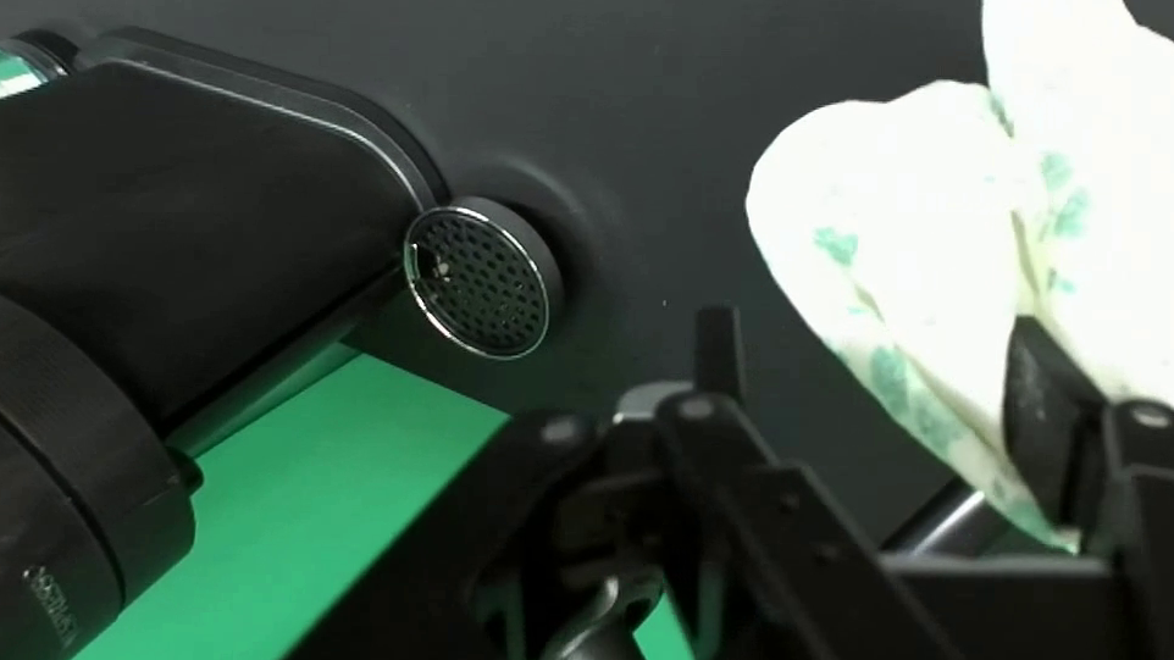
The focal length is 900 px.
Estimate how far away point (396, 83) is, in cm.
46.4
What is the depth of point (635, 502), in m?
0.116
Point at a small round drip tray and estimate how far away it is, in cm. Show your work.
Location: (482, 278)
Edges: (424, 212), (542, 341)
Apparent size = sqrt((542 - 424)^2 + (341 - 212)^2) = 175 px
Physical size ≈ 8.9 cm
Distance = focal length * physical size / apparent size = 900 * 8.9 / 175 = 45.8 cm
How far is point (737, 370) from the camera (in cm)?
14.4
